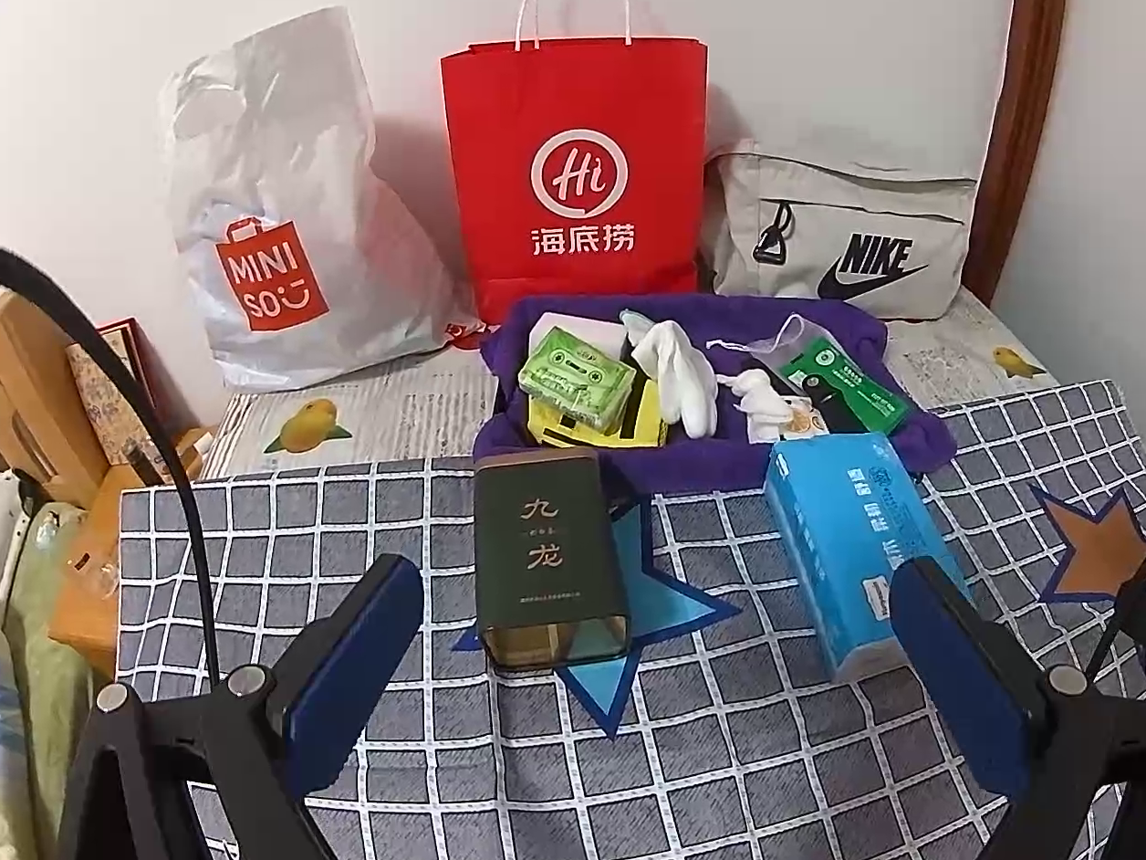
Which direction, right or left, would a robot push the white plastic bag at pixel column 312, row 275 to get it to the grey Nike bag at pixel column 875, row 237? right
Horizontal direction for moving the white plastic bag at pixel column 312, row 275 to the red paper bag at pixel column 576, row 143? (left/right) right
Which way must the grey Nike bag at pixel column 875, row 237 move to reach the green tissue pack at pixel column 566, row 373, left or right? left
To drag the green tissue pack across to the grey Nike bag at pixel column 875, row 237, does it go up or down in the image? up
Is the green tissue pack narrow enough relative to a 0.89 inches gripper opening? no
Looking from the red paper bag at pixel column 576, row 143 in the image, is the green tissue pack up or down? down
